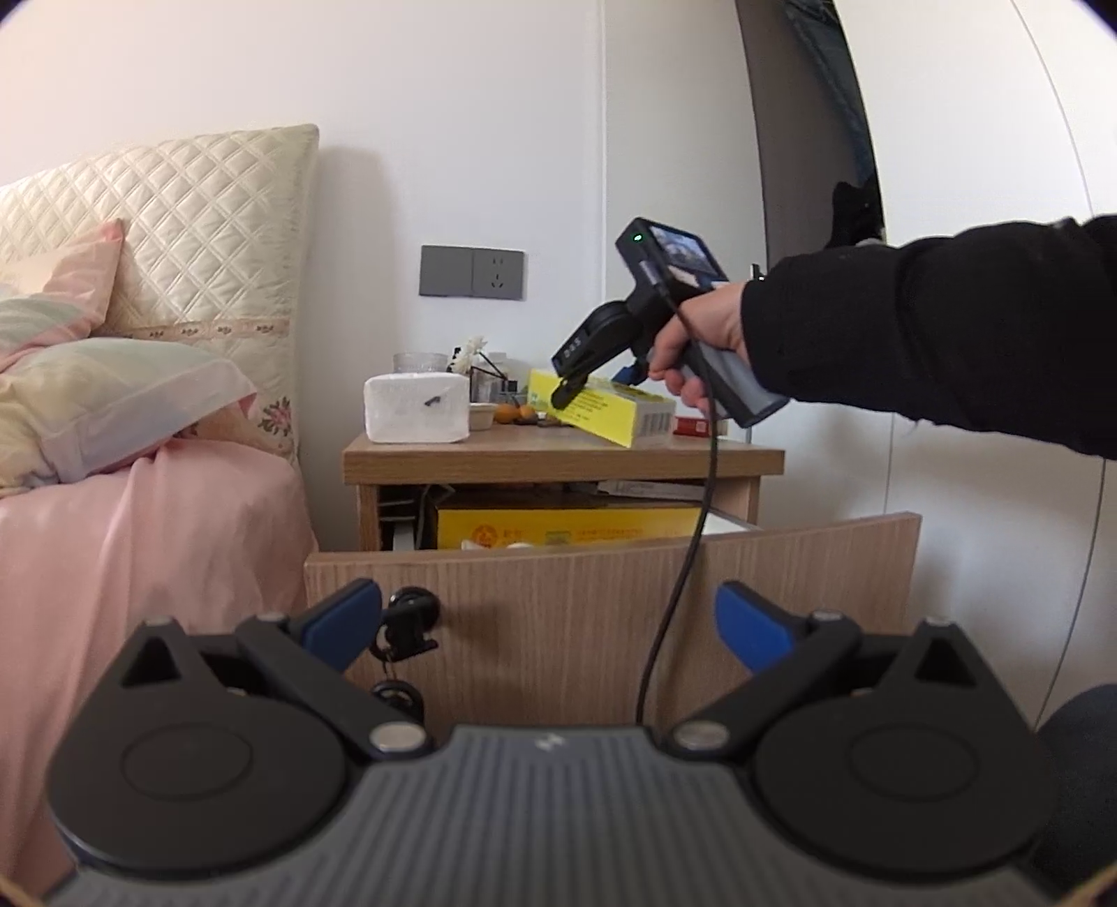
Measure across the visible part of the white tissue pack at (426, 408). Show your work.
Physical span ≈ 9.0 cm
Endpoints: (365, 408), (469, 408)
Span in pixels = 469 - 365 = 104 px
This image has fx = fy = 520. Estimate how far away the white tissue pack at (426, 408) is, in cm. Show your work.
Depth = focal length · physical span / span in pixels = 520 · 9.0 / 104 = 45.0 cm
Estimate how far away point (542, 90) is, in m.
0.789
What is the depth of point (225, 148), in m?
0.553
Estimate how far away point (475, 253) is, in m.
0.808
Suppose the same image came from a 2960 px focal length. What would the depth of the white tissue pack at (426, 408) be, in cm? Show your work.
Depth = focal length · physical span / span in pixels = 2960 · 9.0 / 104 = 256.2 cm
